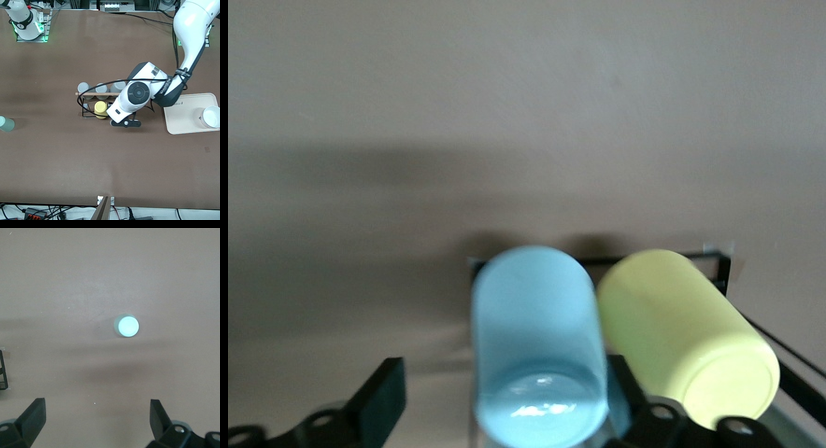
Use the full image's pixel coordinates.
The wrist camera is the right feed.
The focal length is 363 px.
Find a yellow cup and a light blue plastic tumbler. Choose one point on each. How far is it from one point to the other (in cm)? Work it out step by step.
Yellow cup: pixel (686, 342), depth ~ 16.9 cm
Light blue plastic tumbler: pixel (538, 350), depth ~ 16.0 cm
Offset in the image plane ~ 7.0 cm
Depth offset = 16.9 - 16.0 = 0.9 cm
Total distance = sqrt(offset in the image plane**2 + depth offset**2) = sqrt(7.0**2 + 0.9**2) = 7.1 cm
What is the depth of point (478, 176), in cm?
28.4
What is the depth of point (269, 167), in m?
0.260
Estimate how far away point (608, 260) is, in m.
0.319
